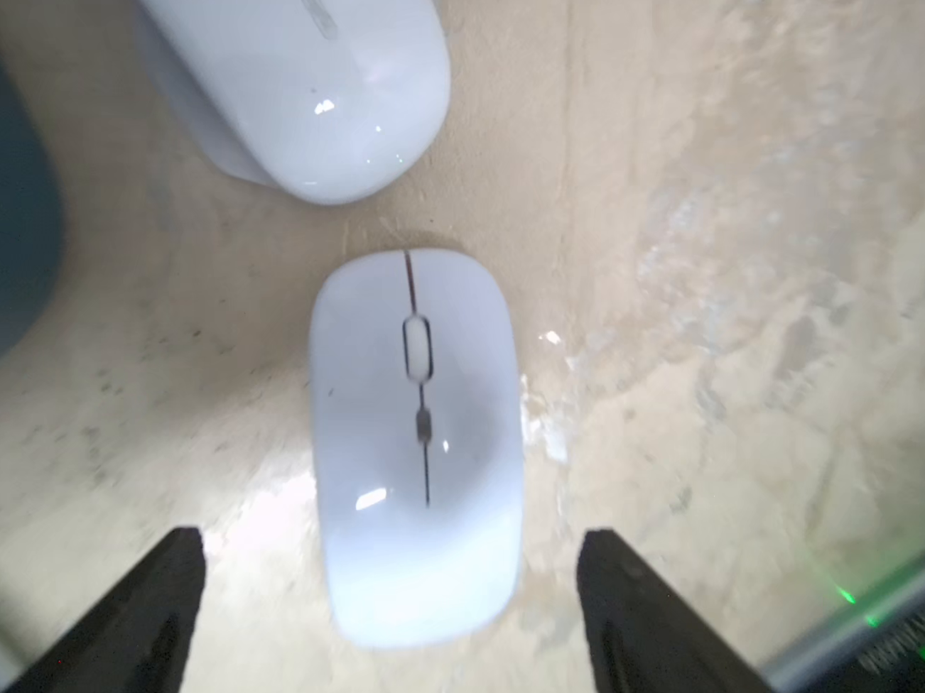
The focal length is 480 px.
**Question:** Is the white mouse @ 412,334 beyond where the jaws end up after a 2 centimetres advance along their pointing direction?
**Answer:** Yep

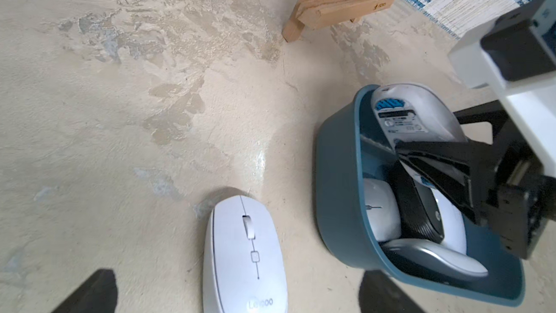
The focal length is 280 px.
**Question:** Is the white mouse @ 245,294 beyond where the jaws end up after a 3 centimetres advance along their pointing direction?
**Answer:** Yep

